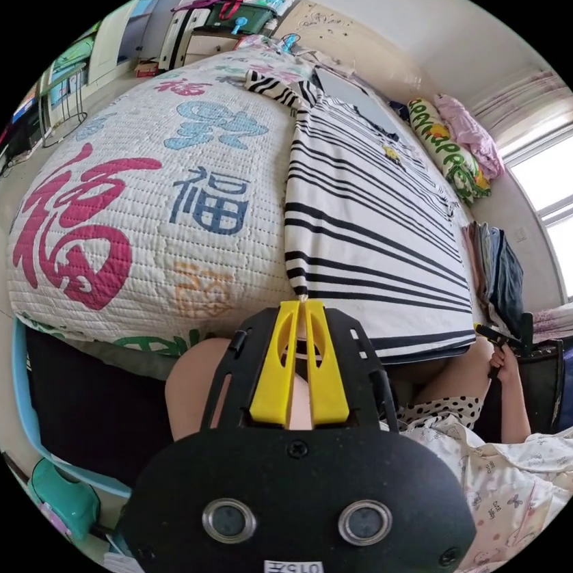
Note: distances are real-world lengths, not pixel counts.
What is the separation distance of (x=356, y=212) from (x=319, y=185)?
10.7 centimetres

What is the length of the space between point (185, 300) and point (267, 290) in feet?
0.43

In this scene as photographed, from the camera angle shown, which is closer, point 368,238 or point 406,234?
point 368,238

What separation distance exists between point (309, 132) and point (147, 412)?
0.87 metres

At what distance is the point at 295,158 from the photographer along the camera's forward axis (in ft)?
1.32

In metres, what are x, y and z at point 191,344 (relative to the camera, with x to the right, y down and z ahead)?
(-0.214, 0.126, 0.388)

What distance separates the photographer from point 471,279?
0.77m

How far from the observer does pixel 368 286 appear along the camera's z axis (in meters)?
0.36

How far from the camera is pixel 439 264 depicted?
546 millimetres

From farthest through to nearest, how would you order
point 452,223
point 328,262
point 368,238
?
1. point 452,223
2. point 368,238
3. point 328,262

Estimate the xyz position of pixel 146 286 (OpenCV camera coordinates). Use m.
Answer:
(-0.210, -0.003, 0.247)

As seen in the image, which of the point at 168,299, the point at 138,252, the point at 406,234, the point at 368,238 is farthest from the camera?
the point at 406,234

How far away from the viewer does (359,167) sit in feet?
1.63

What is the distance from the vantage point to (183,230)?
26.0 centimetres

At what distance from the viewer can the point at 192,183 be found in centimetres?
28.7

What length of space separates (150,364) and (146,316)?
318mm

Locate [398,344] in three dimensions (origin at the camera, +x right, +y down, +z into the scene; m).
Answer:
(0.230, 0.117, 0.344)

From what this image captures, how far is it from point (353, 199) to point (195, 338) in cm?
48.1

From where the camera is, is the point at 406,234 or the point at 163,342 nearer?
the point at 163,342

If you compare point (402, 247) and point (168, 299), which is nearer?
point (168, 299)

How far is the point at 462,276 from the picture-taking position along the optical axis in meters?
0.64

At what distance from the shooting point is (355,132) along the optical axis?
23.31 inches

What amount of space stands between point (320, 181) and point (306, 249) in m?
0.20
